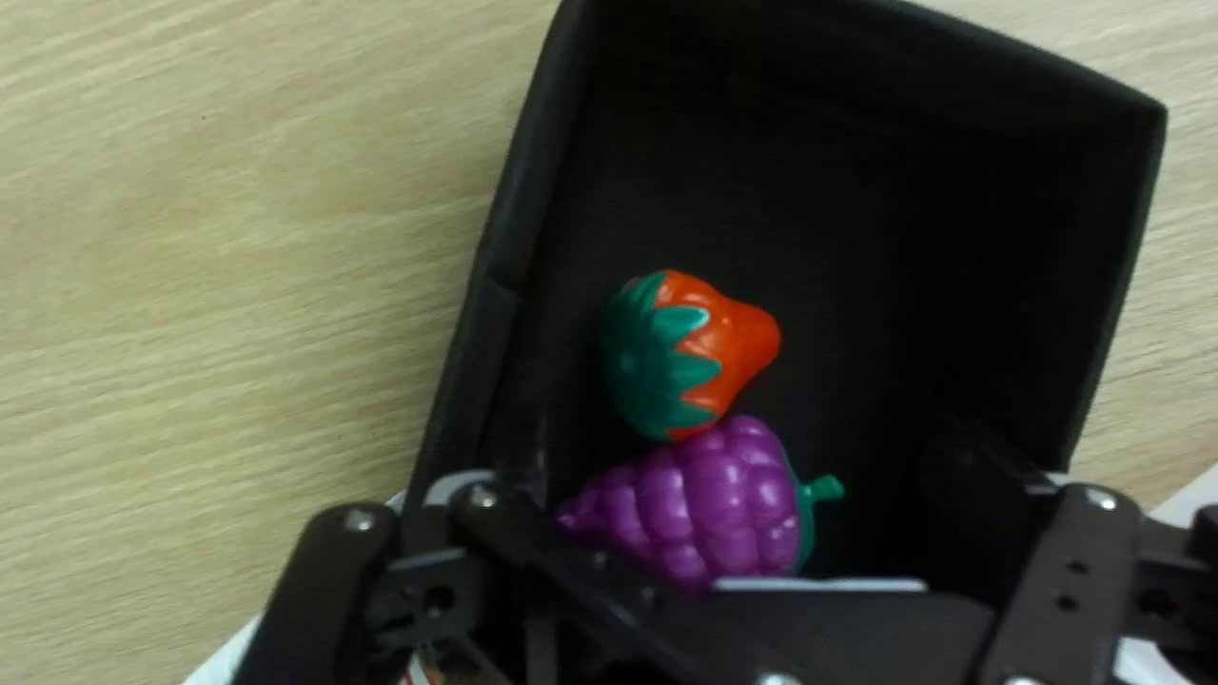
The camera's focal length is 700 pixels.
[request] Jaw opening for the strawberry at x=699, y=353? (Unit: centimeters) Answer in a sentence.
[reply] Side to side, the width of the strawberry at x=699, y=353 is about 4.0 centimeters.
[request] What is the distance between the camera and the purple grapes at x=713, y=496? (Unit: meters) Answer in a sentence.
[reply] Relative to the camera, the purple grapes at x=713, y=496 sits at a depth of 0.163 meters.
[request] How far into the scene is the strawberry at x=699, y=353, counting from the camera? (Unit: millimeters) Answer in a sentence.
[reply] Along the camera's viewing axis, the strawberry at x=699, y=353 is 165 millimeters out.
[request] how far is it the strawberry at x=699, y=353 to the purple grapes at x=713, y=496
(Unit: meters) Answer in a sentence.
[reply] The 3D distance between the strawberry at x=699, y=353 and the purple grapes at x=713, y=496 comes to 0.033 meters.
